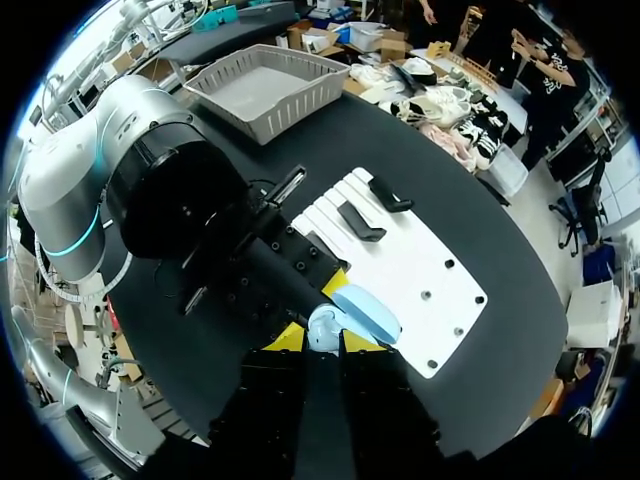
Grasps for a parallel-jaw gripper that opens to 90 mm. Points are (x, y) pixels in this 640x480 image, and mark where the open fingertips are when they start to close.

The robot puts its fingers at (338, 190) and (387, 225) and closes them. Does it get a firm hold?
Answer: No

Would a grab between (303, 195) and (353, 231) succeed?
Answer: No

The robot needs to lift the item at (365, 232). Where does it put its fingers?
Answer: [[346, 237], [368, 217]]

